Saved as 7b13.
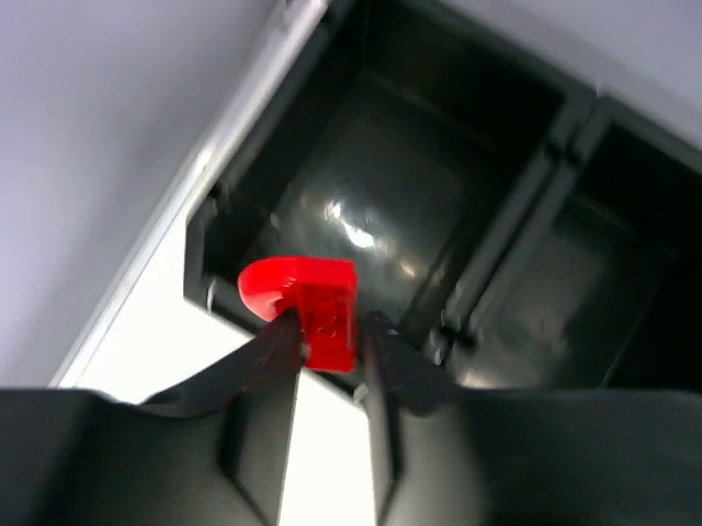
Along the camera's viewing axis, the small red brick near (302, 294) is 13.3 centimetres out.
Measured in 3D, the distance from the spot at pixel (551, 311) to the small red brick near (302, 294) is 18.0 centimetres.
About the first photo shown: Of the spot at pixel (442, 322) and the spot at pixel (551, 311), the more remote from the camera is the spot at pixel (551, 311).
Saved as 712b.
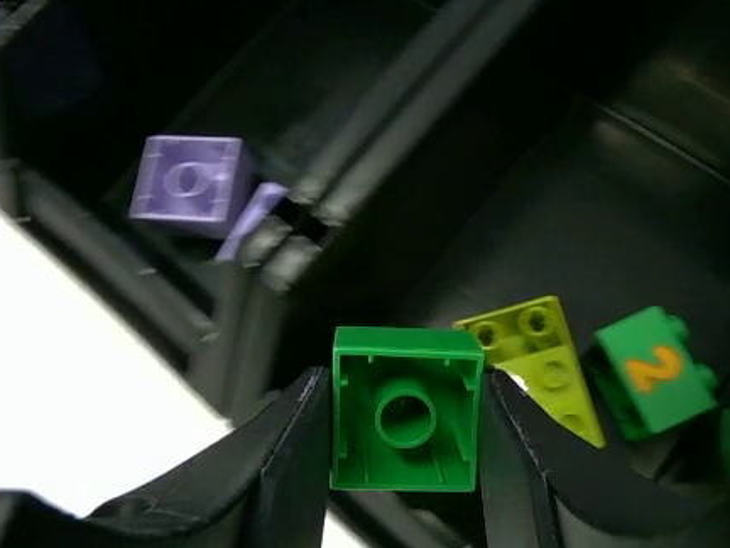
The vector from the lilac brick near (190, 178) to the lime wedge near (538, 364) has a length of 13.3 centimetres.
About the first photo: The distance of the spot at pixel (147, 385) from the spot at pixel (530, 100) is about 25.8 centimetres.
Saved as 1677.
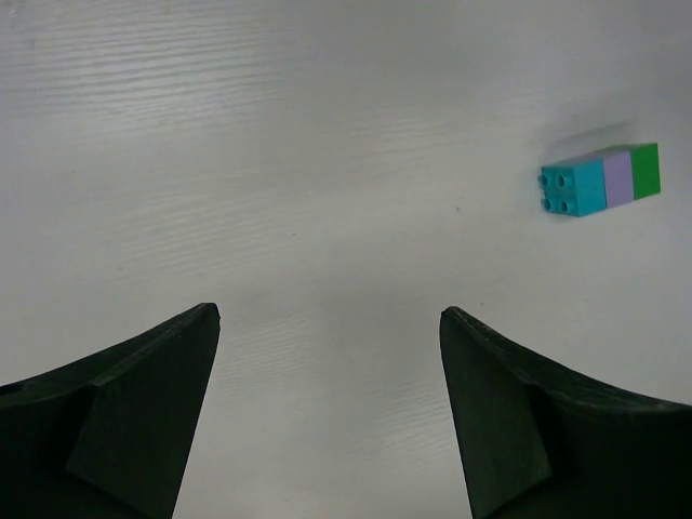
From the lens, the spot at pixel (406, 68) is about 24.8 centimetres away.
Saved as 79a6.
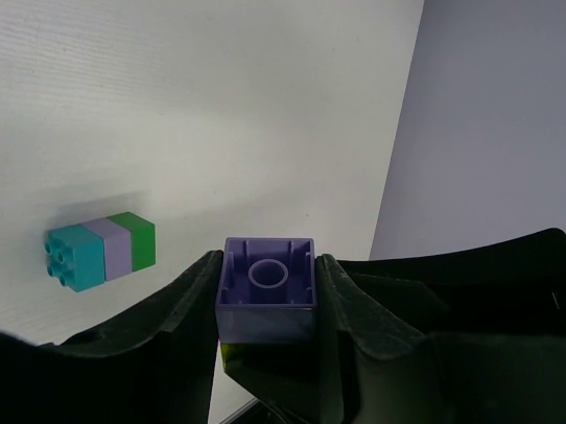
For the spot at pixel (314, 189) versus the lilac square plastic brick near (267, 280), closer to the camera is the lilac square plastic brick near (267, 280).
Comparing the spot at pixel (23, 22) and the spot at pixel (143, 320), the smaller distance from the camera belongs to the spot at pixel (143, 320).
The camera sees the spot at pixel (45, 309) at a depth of 26.5 centimetres.
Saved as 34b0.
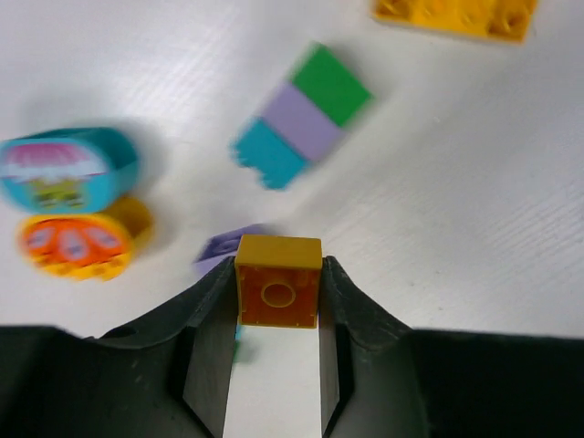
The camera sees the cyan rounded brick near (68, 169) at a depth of 15.9 centimetres.
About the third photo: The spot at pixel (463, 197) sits 27.2 centimetres from the camera.
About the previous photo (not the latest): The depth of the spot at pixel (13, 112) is 21.8 centimetres.
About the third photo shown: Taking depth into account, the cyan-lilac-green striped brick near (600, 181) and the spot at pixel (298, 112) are 18.5 centimetres apart.
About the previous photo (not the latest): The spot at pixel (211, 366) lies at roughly 12.3 centimetres from the camera.
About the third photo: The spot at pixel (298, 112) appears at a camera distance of 24.3 centimetres.
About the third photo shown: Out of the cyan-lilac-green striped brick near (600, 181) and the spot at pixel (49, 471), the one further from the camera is the cyan-lilac-green striped brick near (600, 181).
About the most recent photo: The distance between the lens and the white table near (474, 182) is 17.8 centimetres.
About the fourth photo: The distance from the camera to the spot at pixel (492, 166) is 62.6 centimetres.
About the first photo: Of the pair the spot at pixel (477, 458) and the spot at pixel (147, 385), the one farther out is the spot at pixel (147, 385).
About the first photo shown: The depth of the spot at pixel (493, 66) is 19.1 centimetres.
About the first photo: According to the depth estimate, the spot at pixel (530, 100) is 19.7 centimetres from the camera.
